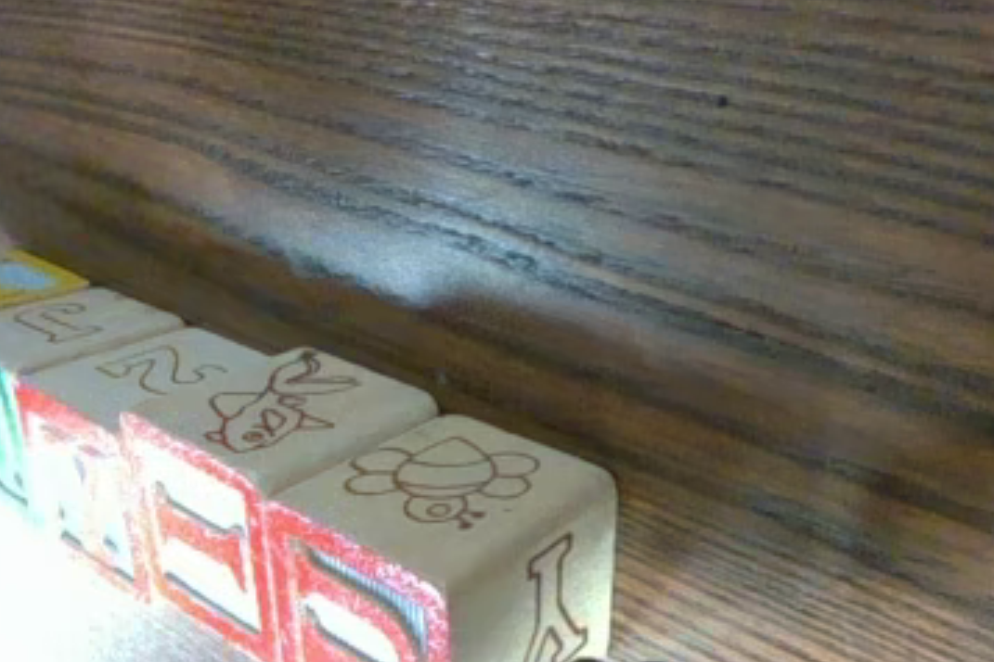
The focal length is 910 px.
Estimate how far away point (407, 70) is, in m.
0.116
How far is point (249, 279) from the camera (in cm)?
14.7
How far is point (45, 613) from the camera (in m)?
0.250
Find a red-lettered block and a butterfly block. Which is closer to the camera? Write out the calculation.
Red-lettered block: at (76, 396), depth ≈ 13.0 cm
Butterfly block: at (441, 546), depth ≈ 9.9 cm
Comparison: 9.9 < 13.0
Closer: butterfly block
